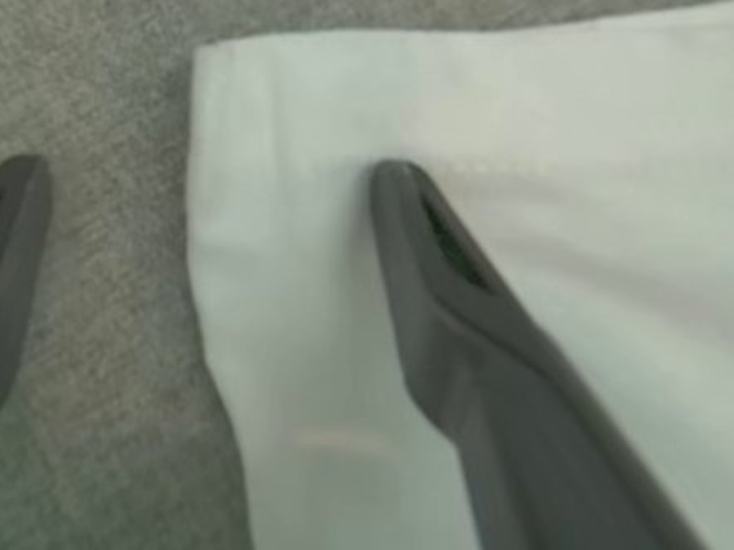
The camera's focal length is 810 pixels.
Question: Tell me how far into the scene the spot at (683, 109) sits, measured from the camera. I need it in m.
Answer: approximately 0.111 m

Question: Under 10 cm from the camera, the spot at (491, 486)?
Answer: yes

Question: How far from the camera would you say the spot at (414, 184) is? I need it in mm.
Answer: approximately 99 mm

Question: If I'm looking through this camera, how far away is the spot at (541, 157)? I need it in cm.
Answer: approximately 10.8 cm

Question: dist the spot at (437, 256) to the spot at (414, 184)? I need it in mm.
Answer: approximately 13 mm

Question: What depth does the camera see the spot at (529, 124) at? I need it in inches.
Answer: approximately 4.2 in

